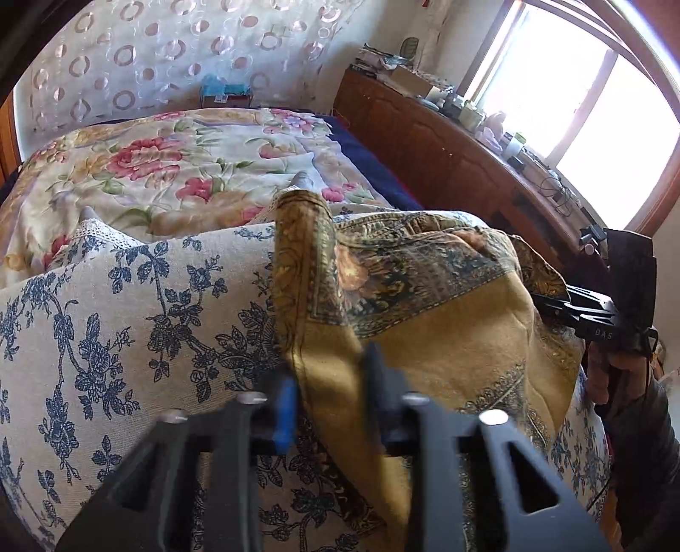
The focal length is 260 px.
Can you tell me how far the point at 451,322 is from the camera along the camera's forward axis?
0.487 ft

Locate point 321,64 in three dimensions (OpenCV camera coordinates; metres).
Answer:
(-0.081, -1.485, 1.297)

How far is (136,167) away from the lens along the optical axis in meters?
0.502

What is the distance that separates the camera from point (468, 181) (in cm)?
105.7

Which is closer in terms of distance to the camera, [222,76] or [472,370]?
[472,370]

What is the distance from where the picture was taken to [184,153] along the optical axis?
0.593m

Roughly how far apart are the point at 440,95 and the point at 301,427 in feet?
5.551

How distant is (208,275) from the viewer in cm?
13.4

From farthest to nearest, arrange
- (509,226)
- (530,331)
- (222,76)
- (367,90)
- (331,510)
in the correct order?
(367,90), (222,76), (509,226), (530,331), (331,510)

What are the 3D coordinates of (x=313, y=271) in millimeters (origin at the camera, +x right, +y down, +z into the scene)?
(-8, -6, 108)

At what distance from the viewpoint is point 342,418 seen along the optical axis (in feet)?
0.292

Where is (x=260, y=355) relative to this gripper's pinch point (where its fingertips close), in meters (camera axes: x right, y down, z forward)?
(-0.035, -0.001, -0.010)

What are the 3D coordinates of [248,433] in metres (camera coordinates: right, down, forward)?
(-0.024, 0.041, 0.063)

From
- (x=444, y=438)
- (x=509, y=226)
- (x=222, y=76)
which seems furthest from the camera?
(x=222, y=76)

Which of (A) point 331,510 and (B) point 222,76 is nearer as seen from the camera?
(A) point 331,510

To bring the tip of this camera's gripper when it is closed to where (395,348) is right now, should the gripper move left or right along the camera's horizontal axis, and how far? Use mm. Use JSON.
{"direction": "right", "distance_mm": 33}

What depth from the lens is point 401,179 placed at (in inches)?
54.16

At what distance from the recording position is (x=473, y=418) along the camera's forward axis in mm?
68

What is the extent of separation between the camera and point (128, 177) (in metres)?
0.473

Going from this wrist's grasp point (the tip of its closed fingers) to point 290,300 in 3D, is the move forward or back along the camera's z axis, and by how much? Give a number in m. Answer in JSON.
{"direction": "back", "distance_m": 0.023}

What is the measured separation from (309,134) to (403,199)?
446 millimetres

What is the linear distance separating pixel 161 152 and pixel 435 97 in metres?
1.415

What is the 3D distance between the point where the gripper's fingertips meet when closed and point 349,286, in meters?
0.040

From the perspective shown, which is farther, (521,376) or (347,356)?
(521,376)

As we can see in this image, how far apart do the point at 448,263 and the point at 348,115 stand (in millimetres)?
1813

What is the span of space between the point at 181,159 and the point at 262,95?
1144mm

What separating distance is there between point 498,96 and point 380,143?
892mm
